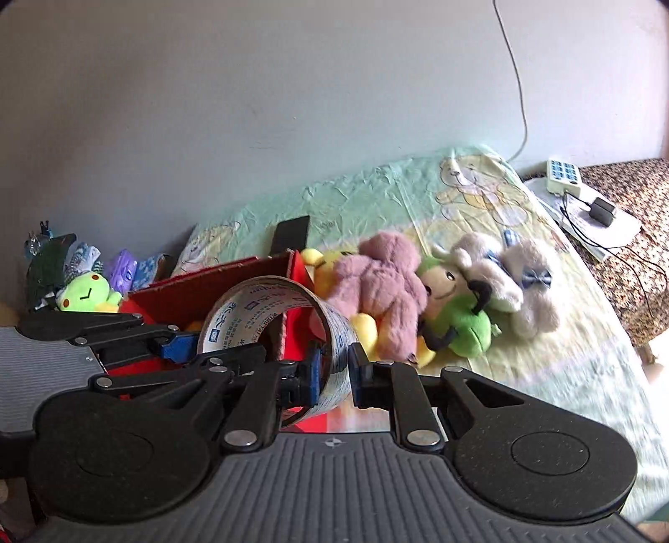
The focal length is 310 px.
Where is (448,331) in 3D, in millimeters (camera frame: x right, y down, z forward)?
(120, 64, 313)

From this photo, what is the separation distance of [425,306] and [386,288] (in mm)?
61

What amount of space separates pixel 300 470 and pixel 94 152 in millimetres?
929

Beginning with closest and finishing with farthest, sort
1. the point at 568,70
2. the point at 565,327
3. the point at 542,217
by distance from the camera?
the point at 565,327
the point at 542,217
the point at 568,70

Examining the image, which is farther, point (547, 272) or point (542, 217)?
point (542, 217)

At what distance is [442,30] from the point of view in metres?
0.485

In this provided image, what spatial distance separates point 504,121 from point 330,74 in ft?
1.434

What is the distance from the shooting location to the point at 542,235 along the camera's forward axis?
422mm

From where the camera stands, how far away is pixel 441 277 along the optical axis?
1.117ft

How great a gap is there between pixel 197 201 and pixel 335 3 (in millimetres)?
588

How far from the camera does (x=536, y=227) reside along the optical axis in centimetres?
43.6

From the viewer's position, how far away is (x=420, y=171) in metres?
0.645

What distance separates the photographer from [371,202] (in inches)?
24.19

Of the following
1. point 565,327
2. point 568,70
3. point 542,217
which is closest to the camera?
point 565,327

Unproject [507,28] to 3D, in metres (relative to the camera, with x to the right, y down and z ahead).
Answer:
(0.387, -0.546, 0.459)

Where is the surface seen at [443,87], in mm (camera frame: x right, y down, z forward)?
(242, -408, 581)

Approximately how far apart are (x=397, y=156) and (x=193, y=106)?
0.493 metres

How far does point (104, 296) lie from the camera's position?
0.560 m

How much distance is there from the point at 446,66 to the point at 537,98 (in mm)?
266

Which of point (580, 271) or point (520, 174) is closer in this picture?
point (580, 271)

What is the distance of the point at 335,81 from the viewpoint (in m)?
0.574

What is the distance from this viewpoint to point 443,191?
57.1 centimetres
